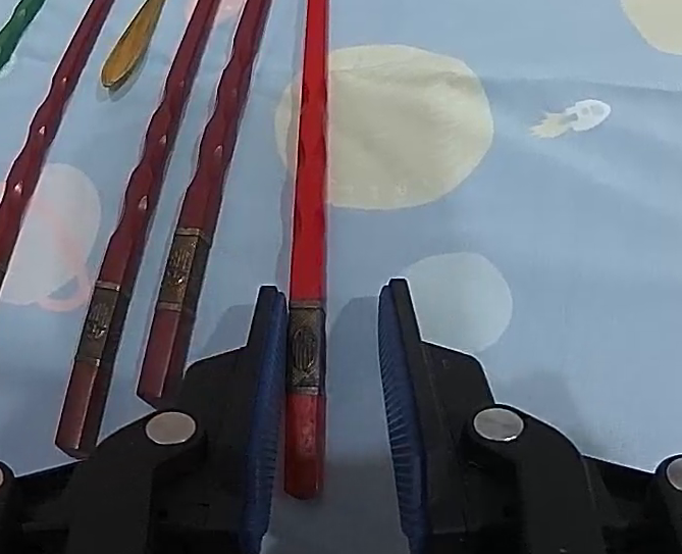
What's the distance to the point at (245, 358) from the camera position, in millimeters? 97
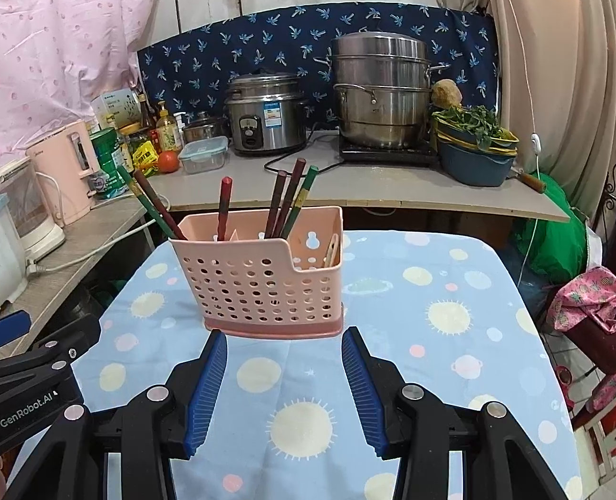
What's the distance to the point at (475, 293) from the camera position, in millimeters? 391
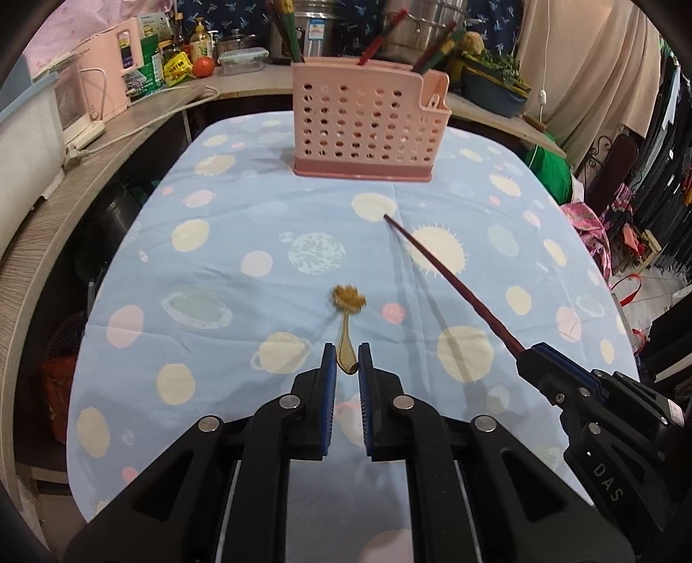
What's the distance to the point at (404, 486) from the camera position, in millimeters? 138
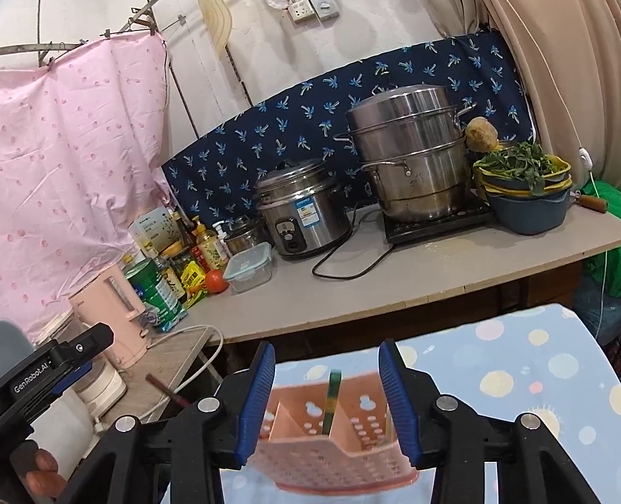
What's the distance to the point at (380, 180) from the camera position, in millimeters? 677
